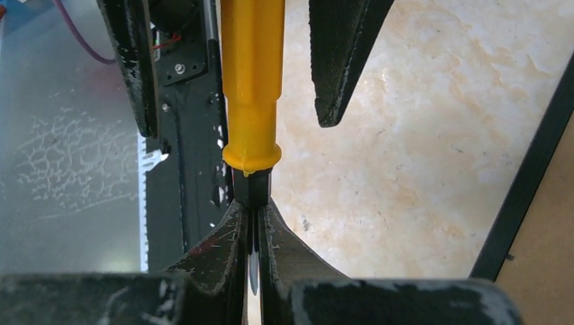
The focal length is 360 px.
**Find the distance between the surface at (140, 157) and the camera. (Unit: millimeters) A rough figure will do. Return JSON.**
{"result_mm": 464}

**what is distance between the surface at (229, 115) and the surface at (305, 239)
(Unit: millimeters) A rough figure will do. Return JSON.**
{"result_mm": 277}

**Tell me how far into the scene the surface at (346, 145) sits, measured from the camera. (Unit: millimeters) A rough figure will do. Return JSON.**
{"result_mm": 372}

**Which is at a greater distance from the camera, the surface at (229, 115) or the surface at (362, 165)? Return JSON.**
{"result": "surface at (362, 165)"}

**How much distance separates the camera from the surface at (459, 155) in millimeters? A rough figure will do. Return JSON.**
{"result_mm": 331}

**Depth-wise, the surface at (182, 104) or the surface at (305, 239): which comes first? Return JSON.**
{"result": "surface at (305, 239)"}

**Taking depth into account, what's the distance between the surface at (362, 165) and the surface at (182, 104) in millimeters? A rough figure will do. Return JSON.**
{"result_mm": 243}

